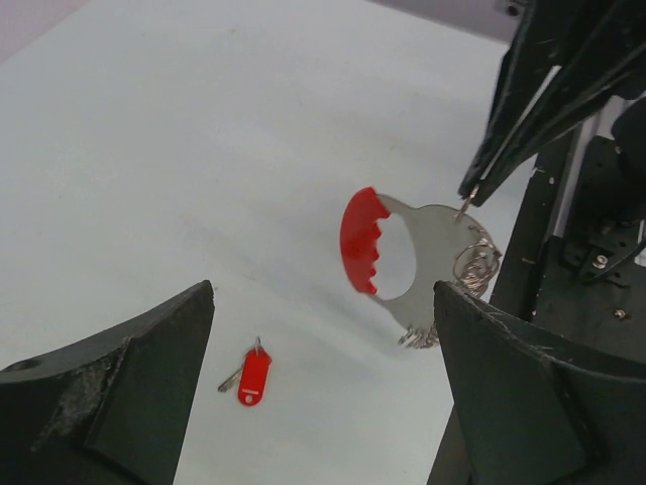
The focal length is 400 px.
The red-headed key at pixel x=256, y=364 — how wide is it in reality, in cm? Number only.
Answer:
2.1
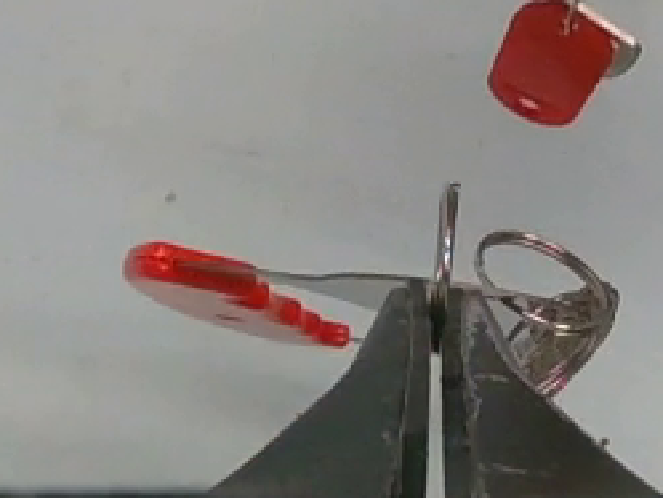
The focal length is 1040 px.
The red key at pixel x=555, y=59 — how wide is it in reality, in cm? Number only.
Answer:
2.2
